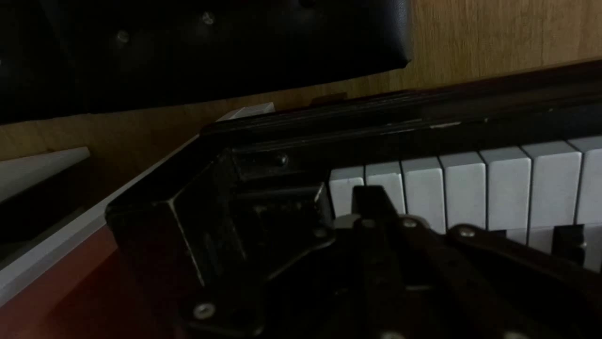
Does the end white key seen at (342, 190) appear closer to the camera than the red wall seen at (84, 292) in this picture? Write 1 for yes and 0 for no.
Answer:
1
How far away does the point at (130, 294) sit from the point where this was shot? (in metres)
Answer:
0.401 m
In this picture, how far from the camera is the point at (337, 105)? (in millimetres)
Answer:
268 mm
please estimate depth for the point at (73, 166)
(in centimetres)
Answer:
117.8 cm
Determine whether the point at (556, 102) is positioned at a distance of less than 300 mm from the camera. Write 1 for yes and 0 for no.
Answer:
1
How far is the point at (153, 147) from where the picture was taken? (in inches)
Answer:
43.4 in
